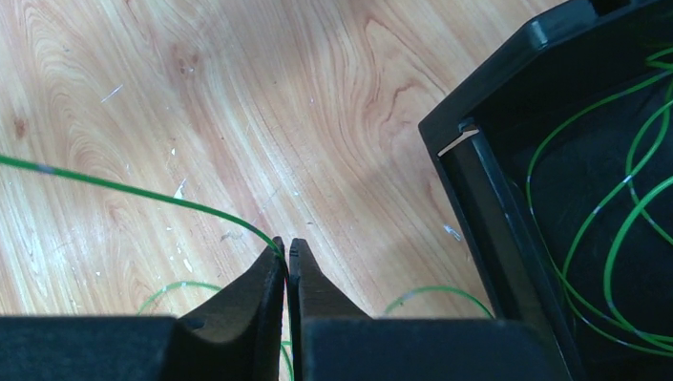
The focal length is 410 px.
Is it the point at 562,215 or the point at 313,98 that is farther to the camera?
the point at 313,98

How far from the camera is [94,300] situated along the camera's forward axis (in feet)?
0.88

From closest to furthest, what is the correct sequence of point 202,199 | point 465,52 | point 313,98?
point 465,52, point 313,98, point 202,199

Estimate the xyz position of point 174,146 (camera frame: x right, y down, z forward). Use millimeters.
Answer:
(-101, -27, 249)

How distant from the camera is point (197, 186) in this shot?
241mm

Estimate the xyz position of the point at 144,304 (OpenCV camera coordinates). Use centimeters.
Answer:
(-12.2, 7.2, 25.1)

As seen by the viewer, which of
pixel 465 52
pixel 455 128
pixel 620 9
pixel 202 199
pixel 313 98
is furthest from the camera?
pixel 202 199

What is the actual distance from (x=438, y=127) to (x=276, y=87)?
0.10m

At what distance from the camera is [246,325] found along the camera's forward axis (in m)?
0.07

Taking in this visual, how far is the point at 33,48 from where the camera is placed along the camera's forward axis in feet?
1.00

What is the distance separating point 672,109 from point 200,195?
22.1 cm

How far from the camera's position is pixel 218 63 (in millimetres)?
240

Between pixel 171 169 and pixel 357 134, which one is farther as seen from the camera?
pixel 171 169

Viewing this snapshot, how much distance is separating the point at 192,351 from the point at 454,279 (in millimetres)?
164

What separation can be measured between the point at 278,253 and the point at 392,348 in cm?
9.5

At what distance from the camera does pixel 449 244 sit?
18.9 centimetres

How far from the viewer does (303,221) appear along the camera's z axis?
8.48 inches

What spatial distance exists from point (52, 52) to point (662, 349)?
0.40 m

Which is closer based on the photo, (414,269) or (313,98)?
(414,269)

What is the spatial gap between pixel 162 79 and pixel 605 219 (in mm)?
247

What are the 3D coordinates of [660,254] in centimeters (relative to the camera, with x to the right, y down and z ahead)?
(11.9, 2.4, 15.9)

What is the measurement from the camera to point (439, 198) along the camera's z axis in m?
0.19

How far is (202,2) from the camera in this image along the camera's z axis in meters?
0.25
